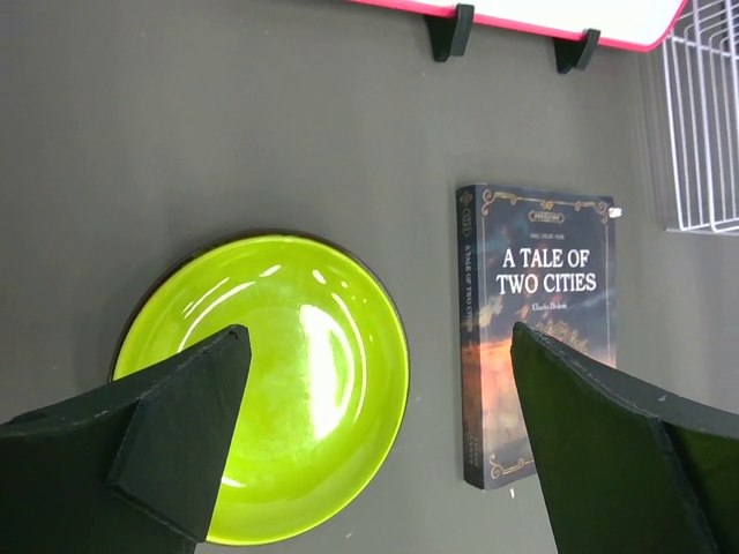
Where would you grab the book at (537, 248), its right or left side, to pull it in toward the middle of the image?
Left

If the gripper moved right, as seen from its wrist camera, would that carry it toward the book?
Yes

